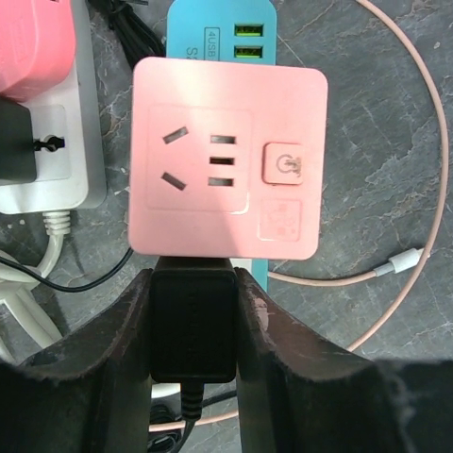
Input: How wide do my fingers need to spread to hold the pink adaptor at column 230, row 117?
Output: 0.058 m
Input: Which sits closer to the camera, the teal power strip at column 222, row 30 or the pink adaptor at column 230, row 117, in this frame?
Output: the pink adaptor
